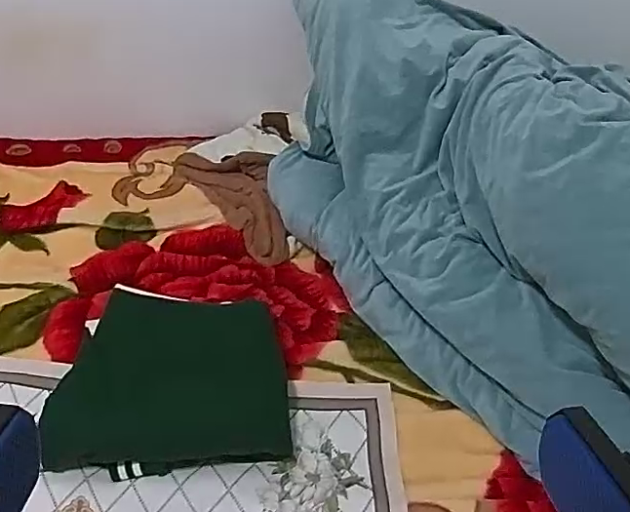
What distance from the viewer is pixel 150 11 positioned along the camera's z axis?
1.165 meters

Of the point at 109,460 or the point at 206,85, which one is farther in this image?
the point at 206,85

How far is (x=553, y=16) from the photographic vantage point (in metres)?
1.245

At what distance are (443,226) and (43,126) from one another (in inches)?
38.01

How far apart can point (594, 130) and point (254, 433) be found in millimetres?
622

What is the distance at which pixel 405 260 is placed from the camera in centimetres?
91.2

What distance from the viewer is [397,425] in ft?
2.781

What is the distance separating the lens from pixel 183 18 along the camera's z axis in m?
1.184

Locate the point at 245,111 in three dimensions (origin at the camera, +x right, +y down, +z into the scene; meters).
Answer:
(-0.159, -0.330, 1.346)

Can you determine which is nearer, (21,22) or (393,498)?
(393,498)

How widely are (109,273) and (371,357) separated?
47.6cm

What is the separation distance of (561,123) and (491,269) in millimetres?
235

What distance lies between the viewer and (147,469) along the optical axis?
0.749 meters

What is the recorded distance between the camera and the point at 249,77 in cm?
129.2

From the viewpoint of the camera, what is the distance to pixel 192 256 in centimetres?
107.7

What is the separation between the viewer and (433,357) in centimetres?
89.0

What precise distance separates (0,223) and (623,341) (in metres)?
1.104

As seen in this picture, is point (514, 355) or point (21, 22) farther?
point (21, 22)

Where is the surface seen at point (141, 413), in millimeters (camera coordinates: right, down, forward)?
(-238, 220, 793)

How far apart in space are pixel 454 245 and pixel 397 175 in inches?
6.29

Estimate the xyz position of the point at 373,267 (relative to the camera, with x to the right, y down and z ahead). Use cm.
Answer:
(9.2, 1.9, 95.7)
